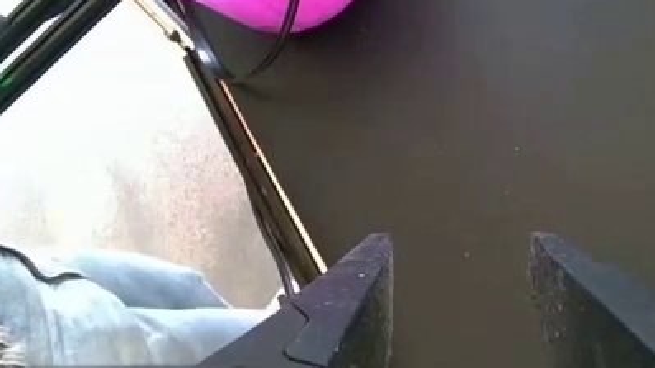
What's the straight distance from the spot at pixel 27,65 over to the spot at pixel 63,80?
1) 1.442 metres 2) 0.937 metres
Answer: 1)
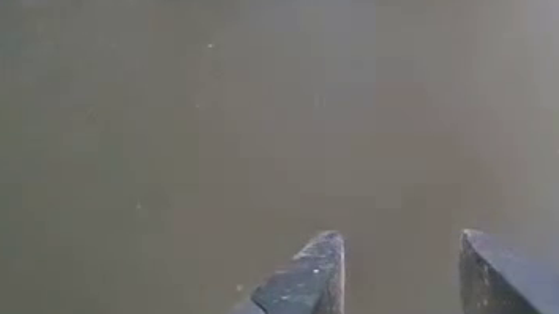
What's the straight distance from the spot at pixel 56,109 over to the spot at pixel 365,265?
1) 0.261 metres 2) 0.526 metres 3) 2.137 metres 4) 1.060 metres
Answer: 1)
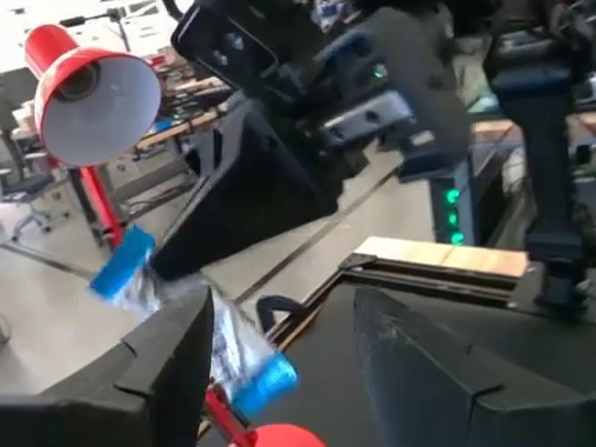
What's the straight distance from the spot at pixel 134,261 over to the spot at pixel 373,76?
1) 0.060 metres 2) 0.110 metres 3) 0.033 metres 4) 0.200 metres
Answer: 2)
